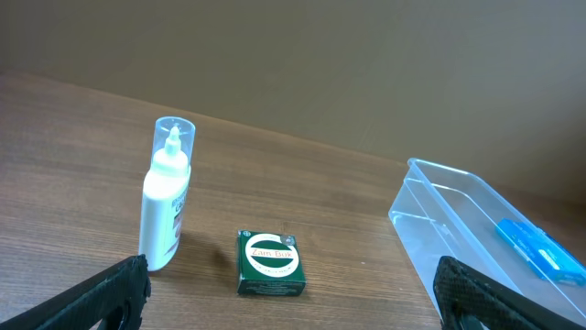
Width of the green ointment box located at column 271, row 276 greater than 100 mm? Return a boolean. false
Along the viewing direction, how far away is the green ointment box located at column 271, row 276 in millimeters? 278 mm
